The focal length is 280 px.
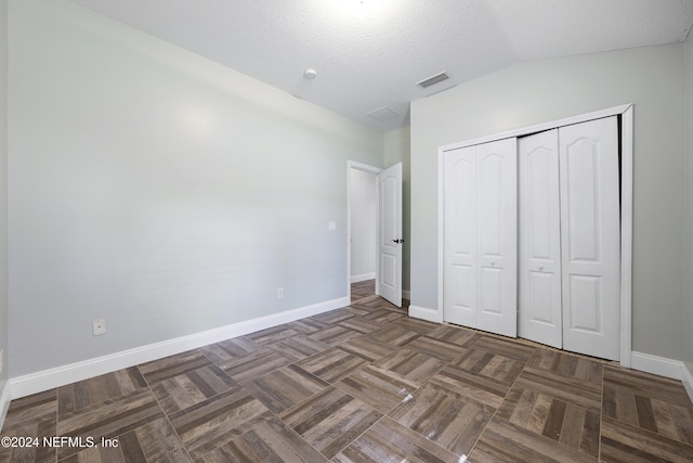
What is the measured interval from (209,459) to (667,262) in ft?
10.9

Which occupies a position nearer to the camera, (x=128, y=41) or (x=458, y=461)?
(x=458, y=461)

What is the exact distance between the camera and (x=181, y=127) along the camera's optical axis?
2.59 metres

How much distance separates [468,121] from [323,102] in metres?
1.81

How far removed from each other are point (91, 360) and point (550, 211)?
4080 mm

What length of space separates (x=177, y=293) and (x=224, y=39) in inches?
90.1

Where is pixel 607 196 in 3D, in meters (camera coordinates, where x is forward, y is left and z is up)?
(2.37, -2.20, 0.29)

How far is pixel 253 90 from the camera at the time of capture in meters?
3.10

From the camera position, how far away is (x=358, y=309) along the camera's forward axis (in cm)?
399

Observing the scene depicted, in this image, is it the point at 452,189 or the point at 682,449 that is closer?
the point at 682,449

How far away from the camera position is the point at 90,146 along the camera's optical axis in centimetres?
214

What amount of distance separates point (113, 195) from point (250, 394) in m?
1.86

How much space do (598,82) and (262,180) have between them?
3279 millimetres

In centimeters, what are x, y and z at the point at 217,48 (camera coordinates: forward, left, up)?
(258, 119, 168)

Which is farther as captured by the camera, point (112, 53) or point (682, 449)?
point (112, 53)

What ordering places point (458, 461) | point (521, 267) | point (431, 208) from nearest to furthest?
1. point (458, 461)
2. point (521, 267)
3. point (431, 208)

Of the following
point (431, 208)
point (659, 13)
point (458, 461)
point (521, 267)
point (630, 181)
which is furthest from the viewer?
point (431, 208)

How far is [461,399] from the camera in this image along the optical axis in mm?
1852

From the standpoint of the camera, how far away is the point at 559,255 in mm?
2631

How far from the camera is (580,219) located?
250cm

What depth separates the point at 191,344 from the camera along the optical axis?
2.63 m

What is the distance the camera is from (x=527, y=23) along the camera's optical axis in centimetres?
222

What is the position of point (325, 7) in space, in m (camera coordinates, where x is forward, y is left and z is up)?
(2.09, 0.16, 1.66)
